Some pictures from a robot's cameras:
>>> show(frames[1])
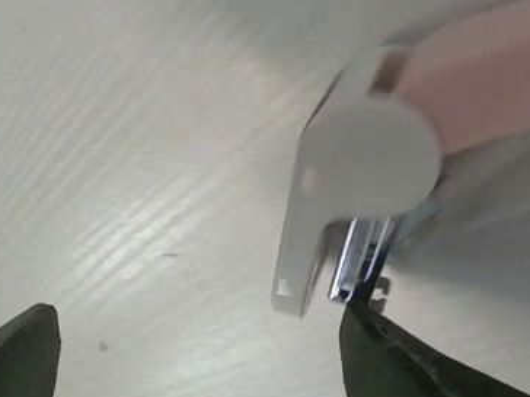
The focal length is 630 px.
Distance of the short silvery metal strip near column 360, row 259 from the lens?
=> Maybe 5.7 inches.
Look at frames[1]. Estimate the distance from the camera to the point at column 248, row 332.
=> That's 7.6 inches.
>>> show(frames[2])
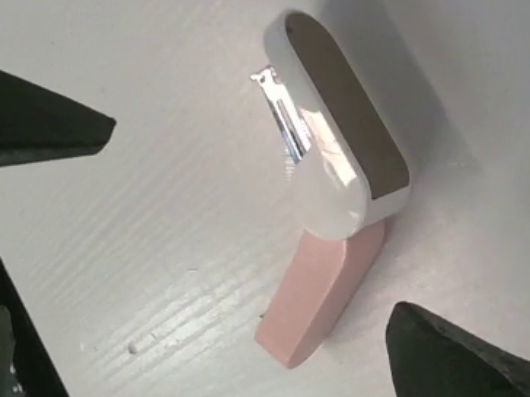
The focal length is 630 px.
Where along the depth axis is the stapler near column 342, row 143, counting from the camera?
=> The depth is 6.7 inches.
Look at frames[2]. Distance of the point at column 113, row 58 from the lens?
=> Maybe 10.0 inches.
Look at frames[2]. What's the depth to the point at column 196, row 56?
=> About 9.0 inches from the camera.
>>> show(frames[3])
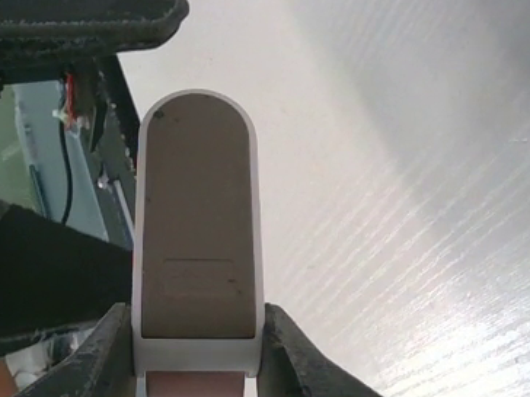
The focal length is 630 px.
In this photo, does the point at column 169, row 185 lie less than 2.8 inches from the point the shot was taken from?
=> No
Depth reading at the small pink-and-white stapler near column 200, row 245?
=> Close to 5.1 inches.
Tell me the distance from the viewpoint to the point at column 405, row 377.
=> It's about 8.3 inches away.
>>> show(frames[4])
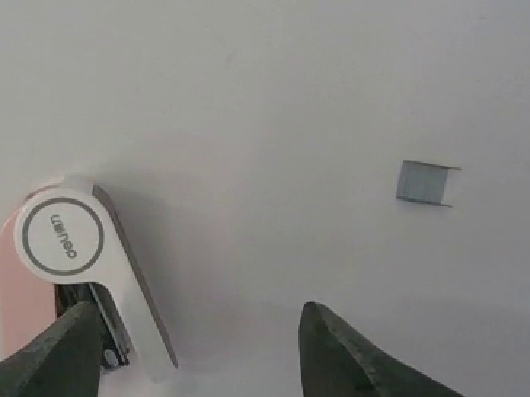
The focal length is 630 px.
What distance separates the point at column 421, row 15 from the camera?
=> About 8.0 inches from the camera.
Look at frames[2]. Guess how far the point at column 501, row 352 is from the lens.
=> The point at column 501, row 352 sits about 4.4 inches away.
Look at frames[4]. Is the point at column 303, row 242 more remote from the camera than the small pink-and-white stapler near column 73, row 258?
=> Yes
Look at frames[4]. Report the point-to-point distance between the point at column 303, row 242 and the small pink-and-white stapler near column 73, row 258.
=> I get 3.0 inches.
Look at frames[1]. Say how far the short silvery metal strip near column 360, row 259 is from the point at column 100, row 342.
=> Roughly 5.1 inches in a straight line.
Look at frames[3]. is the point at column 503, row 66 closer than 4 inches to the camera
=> No
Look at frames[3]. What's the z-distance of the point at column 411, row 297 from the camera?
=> Somewhere near 7.9 inches.
